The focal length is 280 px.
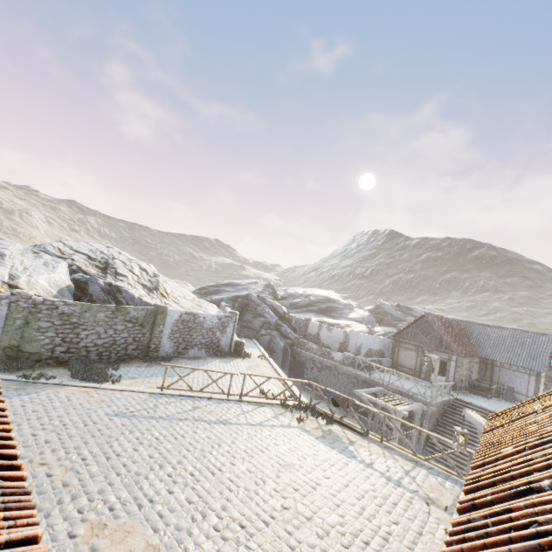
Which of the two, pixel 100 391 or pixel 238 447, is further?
pixel 100 391

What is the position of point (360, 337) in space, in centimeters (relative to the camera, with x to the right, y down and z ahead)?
(774, 572, 2561)

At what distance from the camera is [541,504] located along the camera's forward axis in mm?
2700

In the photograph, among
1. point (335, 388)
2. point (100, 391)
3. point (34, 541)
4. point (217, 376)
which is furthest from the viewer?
point (335, 388)

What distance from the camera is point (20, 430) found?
7.96m

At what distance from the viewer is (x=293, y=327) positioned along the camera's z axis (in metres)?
32.0

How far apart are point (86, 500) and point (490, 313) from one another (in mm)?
96663

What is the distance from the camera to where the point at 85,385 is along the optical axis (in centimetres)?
1136

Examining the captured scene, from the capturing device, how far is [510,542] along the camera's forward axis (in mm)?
2403

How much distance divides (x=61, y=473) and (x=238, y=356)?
1374cm

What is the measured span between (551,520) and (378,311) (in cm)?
4690

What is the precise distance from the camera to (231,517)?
249 inches

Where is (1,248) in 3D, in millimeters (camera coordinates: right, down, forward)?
(-14351, -1398, 14621)

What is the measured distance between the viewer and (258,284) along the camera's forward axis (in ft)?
133

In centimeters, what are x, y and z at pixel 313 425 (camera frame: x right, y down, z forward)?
(161, 635, 1176)

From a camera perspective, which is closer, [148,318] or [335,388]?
[148,318]

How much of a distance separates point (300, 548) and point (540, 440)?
16.6 ft

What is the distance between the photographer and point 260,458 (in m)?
8.73

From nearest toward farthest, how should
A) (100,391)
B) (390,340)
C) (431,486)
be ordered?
(431,486) < (100,391) < (390,340)

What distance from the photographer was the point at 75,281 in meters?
17.9

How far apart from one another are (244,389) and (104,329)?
7.88 m

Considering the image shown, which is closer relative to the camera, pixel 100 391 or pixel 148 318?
pixel 100 391

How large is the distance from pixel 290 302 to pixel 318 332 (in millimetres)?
12221
